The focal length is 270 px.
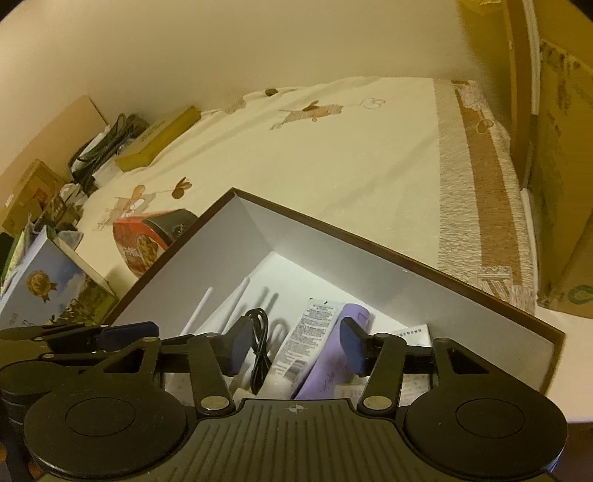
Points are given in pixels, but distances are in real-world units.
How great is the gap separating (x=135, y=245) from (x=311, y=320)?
1.007ft

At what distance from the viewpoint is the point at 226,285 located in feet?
1.18

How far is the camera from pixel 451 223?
0.31 m

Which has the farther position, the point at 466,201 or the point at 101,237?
the point at 101,237

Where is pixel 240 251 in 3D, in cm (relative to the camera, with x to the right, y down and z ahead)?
(-7.1, -0.7, 35.5)

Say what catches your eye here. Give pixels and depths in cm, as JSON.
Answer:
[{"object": "purple bottle", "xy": [333, 356], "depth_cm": 24.1}, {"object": "tube", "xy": [307, 333], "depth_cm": 27.4}]

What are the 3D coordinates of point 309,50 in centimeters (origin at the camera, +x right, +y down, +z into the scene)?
(4.5, -65.3, 70.2)

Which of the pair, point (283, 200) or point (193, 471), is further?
point (283, 200)

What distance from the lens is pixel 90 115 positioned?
4.199 feet

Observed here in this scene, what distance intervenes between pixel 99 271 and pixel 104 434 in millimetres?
717

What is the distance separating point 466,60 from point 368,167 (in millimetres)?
516

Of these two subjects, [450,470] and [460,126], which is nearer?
[450,470]

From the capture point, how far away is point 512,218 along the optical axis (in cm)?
27.1

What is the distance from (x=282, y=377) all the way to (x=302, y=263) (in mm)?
149

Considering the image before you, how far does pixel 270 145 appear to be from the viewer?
0.62 meters

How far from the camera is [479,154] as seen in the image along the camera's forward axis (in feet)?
1.18

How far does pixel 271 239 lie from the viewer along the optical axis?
0.36 m

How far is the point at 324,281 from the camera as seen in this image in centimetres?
33.0
